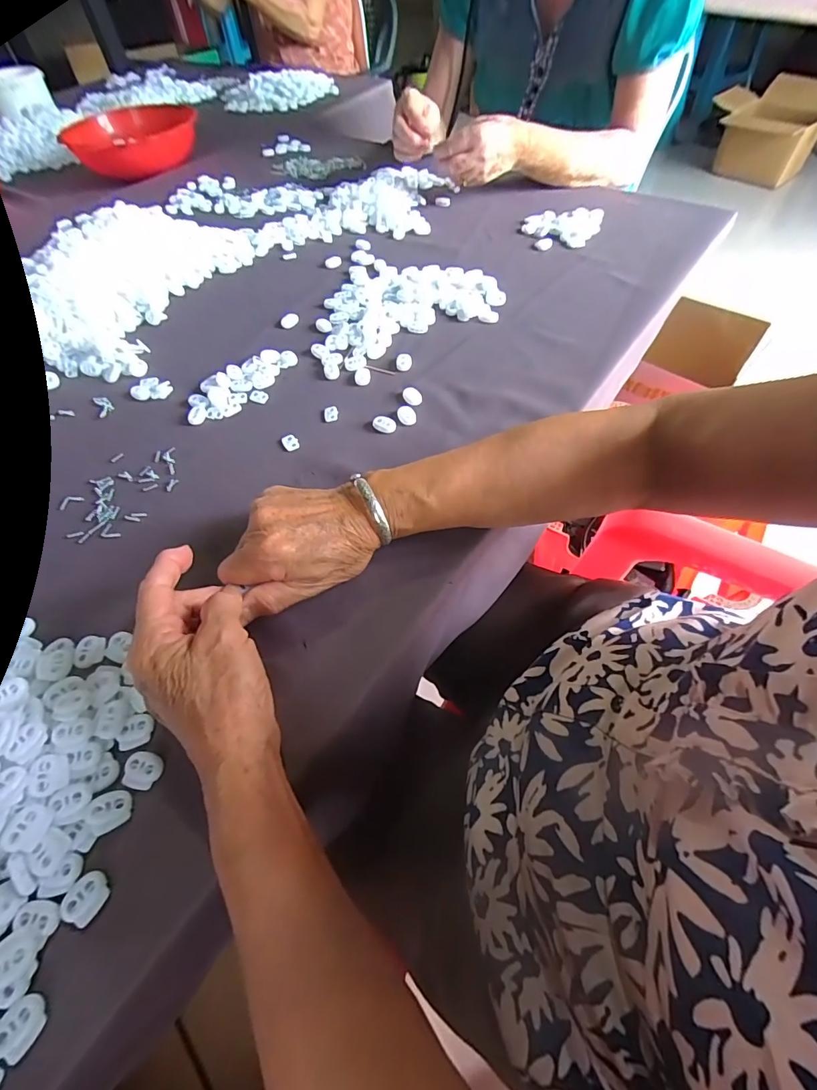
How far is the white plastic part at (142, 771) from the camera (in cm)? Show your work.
Edge pixels: (123, 771), (162, 771)
Real size ≈ 2.3 cm
Size in the image = 162 − 123 = 39 px
Focal length ≈ 440 px
Distance = focal length × real size ÷ size in the image = 440 × 2.3 ÷ 39 = 25.9 cm
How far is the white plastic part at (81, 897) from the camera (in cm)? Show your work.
Edge pixels: (103, 873), (67, 924)
Real size ≈ 3.3 cm
Size in the image = √((103 − 67)² + (924 − 873)²) = 62 px
Distance = focal length × real size ÷ size in the image = 440 × 3.3 ÷ 62 = 23.4 cm
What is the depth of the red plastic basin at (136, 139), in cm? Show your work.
Edge pixels: (59, 142), (196, 122)
Real size ≈ 25.3 cm
Size in the image = √((196 − 59)² + (142 − 122)²) = 138 px
Distance = focal length × real size ÷ size in the image = 440 × 25.3 ÷ 138 = 80.7 cm
